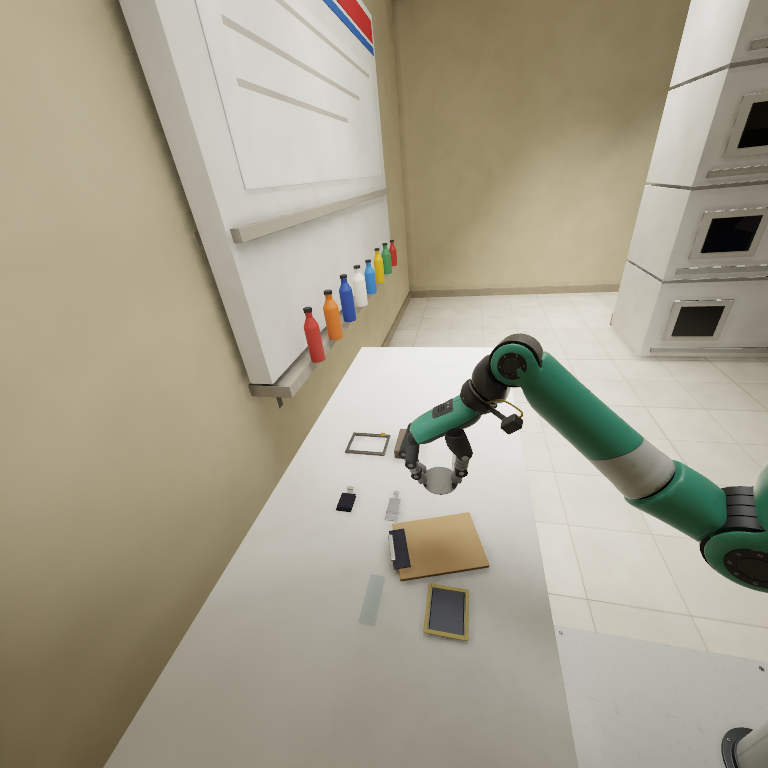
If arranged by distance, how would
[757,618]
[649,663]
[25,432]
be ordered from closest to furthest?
[25,432] → [649,663] → [757,618]

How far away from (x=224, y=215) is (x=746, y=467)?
8.474 ft

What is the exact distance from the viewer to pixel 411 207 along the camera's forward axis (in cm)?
414.2

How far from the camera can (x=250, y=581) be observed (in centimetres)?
71.6

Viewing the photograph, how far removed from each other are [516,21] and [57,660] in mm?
4945

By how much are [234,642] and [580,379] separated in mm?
2682

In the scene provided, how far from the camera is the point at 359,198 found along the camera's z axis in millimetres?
2036

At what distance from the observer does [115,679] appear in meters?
0.827

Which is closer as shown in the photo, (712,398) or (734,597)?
(734,597)

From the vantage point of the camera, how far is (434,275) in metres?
4.498

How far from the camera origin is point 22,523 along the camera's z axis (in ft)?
2.113

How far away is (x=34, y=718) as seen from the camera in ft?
2.201

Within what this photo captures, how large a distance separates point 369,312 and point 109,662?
7.988ft

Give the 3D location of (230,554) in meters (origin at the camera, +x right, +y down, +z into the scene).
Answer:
(-0.541, 0.601, 1.224)

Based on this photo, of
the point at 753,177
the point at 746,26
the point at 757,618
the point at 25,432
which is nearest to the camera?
the point at 25,432

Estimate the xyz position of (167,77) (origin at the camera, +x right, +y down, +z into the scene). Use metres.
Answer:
(-0.508, -0.719, 0.815)

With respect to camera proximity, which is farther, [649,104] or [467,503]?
[649,104]

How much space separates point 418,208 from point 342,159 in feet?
8.397

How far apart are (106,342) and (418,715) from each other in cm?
93.4

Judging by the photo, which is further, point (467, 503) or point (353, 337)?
point (353, 337)

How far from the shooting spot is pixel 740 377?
2.426 m

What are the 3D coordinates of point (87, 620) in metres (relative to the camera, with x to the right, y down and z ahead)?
(-0.649, 0.518, 0.761)

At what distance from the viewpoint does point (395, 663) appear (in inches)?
22.49
